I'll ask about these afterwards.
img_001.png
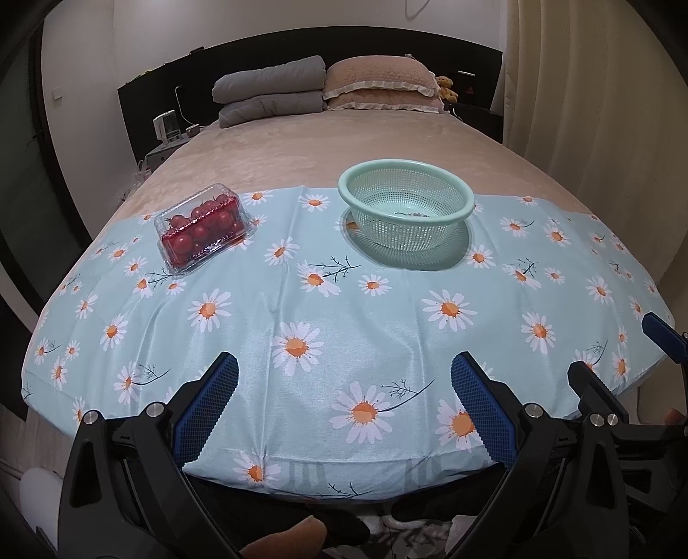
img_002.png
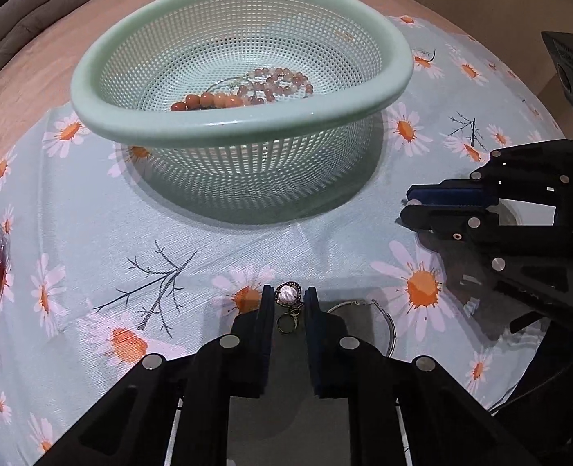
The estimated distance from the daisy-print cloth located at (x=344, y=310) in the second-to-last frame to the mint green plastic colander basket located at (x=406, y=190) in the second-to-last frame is 29.3 cm.
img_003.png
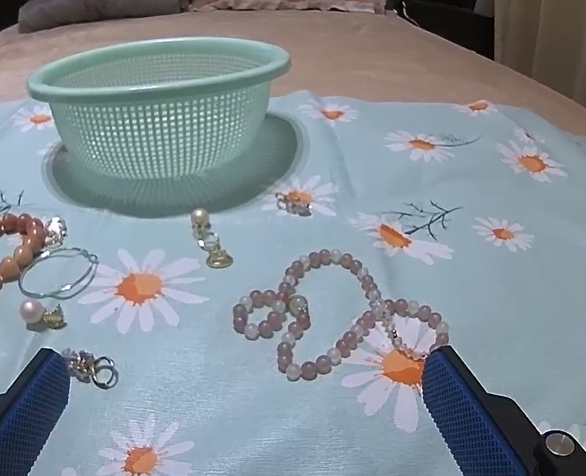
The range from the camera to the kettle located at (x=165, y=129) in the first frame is 127.4 cm.
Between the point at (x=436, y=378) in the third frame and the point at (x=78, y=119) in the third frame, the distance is 25.2 cm.
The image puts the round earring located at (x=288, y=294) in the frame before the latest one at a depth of 12.7 cm.
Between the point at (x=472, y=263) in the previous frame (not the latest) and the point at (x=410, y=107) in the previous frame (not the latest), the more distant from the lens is the point at (x=410, y=107) in the previous frame (not the latest).
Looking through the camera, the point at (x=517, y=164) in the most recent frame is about 34.3 cm away.
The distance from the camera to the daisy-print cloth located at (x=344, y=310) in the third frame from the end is 31.0 cm.
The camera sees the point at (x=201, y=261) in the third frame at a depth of 23.4 cm.
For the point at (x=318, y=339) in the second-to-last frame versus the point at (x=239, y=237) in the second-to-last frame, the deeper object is the point at (x=239, y=237) in the second-to-last frame.
